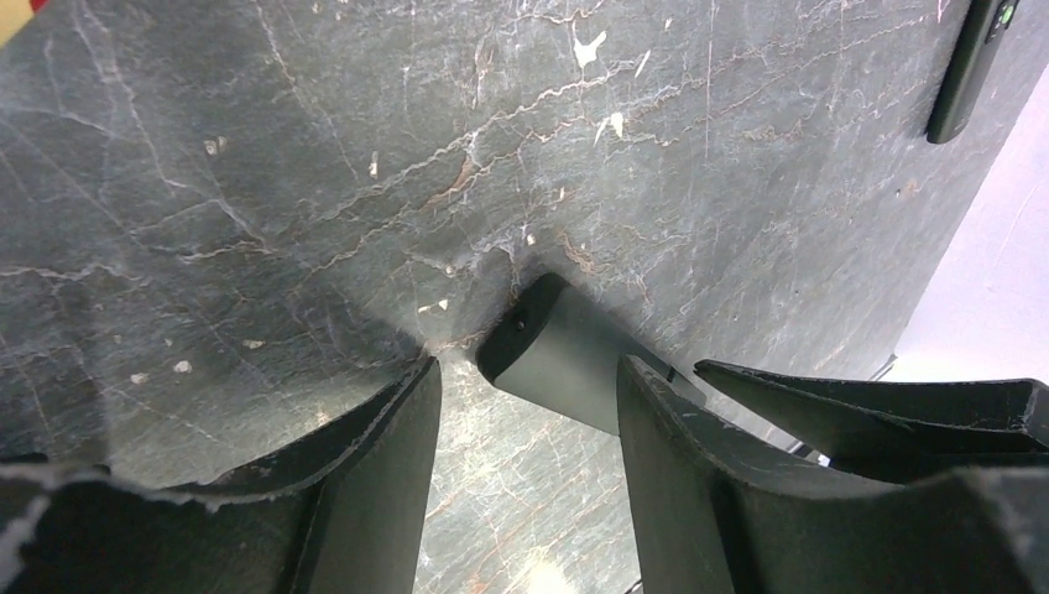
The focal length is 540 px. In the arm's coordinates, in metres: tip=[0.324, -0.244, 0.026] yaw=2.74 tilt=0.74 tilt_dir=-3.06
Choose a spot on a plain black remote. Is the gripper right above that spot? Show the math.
Plain black remote: at (974, 48)
Going straight down, the gripper lands at: (507, 350)
Gap right in the picture: about 0.329 m
Gap up in the picture: about 0.054 m
Picture right, in the arm's axes = (cos(yaw), sin(yaw)) = (cos(2.74), sin(2.74)) = (-0.920, 0.391)
Picture up, in the arm's axes = (-sin(yaw), cos(yaw)) = (-0.391, -0.920)
Move = gap right * picture right + gap up * picture up = 0.329 * (-0.920, 0.391) + 0.054 * (-0.391, -0.920) = (-0.324, 0.079) m
New position = tip + move = (0.324, -0.244) + (-0.324, 0.079) = (0.000, -0.165) m
Length of the move = sqrt((-0.324)^2 + 0.079^2) = 0.333 m
Lined up (within 0.02 m)? 0.333 >= 0.02, so no
